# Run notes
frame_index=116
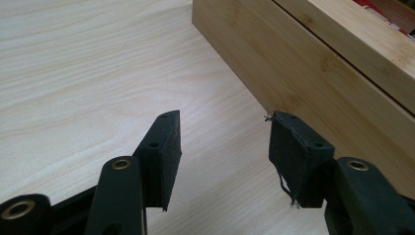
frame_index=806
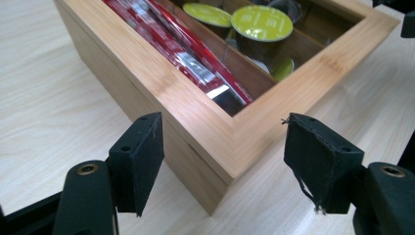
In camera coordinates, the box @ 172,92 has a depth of 4.7 inches.
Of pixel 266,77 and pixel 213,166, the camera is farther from pixel 266,77.
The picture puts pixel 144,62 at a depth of 5.2 inches.
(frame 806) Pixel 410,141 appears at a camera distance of 9.3 inches.
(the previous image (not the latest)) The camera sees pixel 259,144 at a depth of 6.3 inches.
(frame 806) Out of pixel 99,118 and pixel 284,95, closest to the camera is pixel 284,95.
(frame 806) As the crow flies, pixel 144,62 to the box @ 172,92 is 1.2 inches.
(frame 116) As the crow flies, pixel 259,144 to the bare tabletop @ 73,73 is 6.4 inches.
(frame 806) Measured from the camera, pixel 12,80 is 8.7 inches away.
